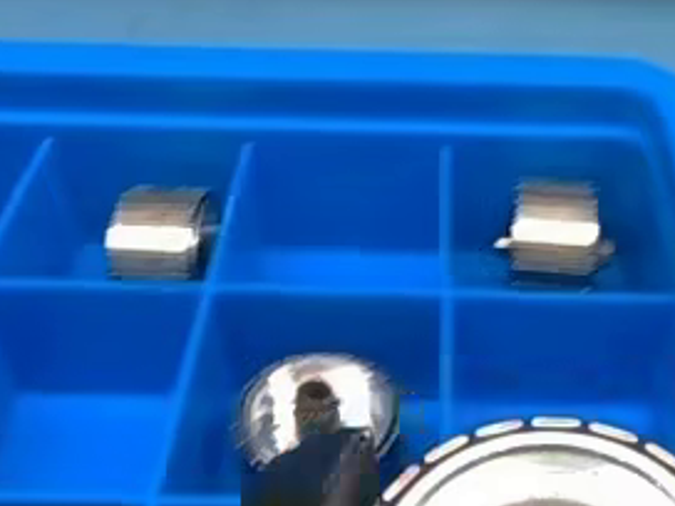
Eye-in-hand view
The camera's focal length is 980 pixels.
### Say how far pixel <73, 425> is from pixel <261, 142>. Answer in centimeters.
8.5 cm

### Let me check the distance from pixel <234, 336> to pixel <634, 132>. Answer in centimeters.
12.2 cm

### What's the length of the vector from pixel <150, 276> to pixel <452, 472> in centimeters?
17.7 cm

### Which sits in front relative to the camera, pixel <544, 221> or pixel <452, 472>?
pixel <452, 472>

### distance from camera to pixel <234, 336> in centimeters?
23.2 cm

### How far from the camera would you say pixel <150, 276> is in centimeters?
25.6 cm

